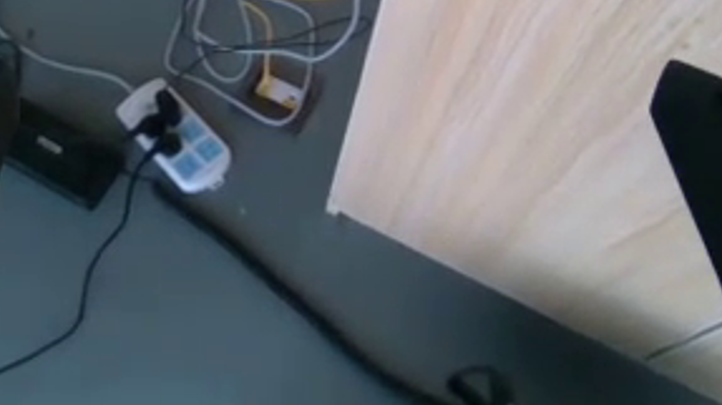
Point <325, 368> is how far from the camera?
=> 104.1 centimetres.
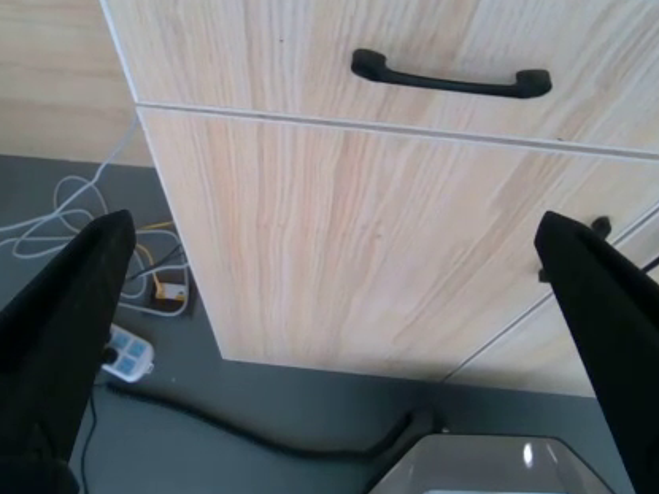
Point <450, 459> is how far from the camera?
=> 79.7 centimetres.
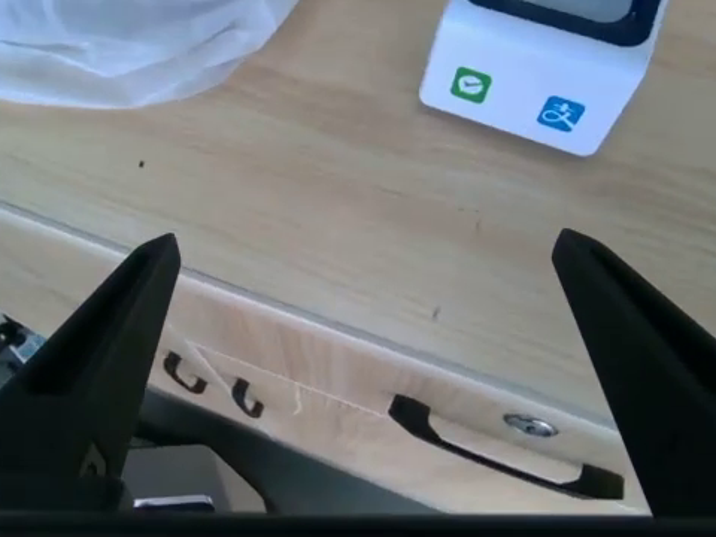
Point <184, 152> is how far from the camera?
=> 24.4 centimetres.
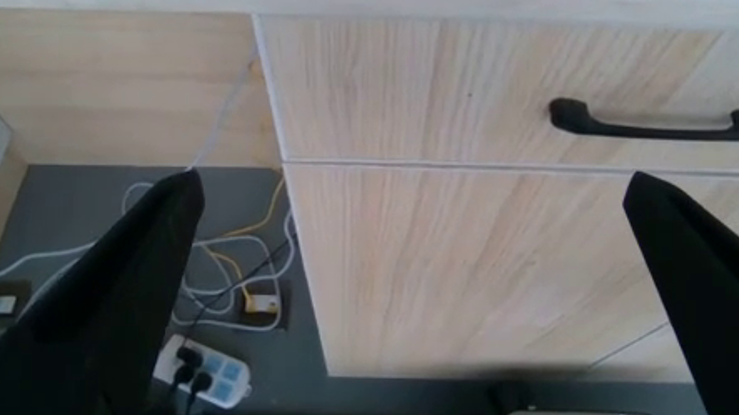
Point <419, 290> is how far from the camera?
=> 58.2 centimetres.
